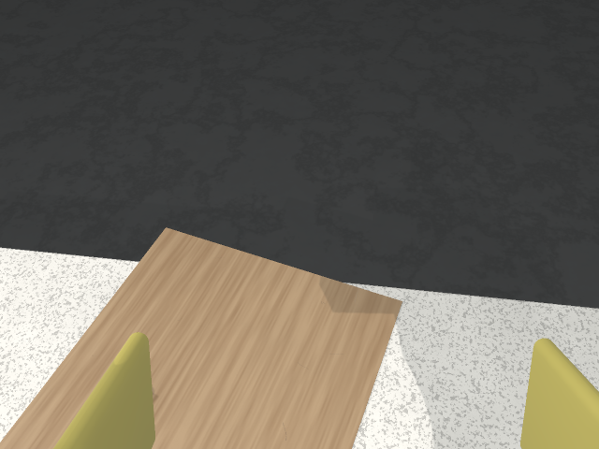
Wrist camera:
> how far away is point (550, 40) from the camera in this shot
7.0 ft.
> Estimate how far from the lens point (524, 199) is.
5.1 ft.
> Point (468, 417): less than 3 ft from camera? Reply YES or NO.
YES.
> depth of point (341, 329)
1.3 ft.
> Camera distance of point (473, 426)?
1.1 ft.
